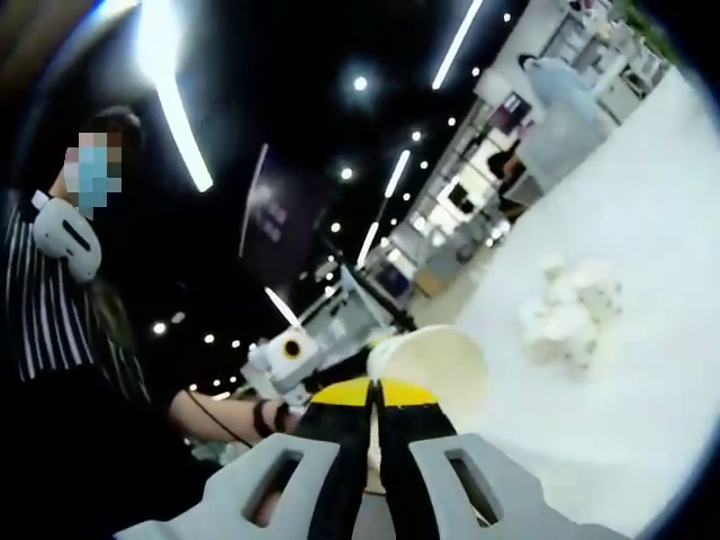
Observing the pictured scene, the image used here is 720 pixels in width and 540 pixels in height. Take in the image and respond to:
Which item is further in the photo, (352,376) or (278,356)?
(352,376)

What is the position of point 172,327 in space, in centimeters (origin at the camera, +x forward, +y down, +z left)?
(275.6, 86.2, 318.8)

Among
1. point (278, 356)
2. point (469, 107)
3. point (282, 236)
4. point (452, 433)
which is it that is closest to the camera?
point (452, 433)

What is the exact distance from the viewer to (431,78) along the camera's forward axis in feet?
9.347

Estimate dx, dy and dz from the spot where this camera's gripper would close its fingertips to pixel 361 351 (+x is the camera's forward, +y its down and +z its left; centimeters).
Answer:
(16.1, 4.2, 2.5)

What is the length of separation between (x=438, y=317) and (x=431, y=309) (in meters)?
0.832

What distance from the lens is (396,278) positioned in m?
5.878

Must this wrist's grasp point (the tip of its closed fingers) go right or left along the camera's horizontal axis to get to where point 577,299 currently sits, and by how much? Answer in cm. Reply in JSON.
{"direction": "right", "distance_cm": 24.0}

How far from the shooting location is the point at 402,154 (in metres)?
4.137

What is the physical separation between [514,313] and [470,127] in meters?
5.578

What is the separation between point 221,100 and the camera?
134.6 centimetres

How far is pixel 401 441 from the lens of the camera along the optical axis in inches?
2.39

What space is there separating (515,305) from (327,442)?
557 millimetres

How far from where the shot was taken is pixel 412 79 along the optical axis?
2.730 m

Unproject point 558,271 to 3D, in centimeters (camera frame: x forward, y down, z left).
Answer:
(28.6, -0.4, -28.6)

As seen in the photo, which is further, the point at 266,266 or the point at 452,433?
the point at 266,266

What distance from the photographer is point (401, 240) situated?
19.180 ft

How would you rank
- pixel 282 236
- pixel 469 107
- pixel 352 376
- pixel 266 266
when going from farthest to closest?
1. pixel 469 107
2. pixel 266 266
3. pixel 282 236
4. pixel 352 376

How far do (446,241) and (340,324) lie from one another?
3.266m

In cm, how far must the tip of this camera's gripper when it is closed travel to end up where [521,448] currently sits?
22.3

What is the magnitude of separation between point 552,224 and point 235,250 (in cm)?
345.3

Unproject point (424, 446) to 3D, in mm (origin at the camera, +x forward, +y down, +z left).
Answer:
(55, 50, -15)

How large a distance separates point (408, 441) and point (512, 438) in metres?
0.265

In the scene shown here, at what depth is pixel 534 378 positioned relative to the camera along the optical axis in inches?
10.21

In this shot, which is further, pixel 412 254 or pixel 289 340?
pixel 412 254

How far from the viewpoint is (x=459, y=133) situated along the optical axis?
15.217 feet

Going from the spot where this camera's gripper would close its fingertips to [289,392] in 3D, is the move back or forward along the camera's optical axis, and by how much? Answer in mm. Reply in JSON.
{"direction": "forward", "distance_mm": 124}
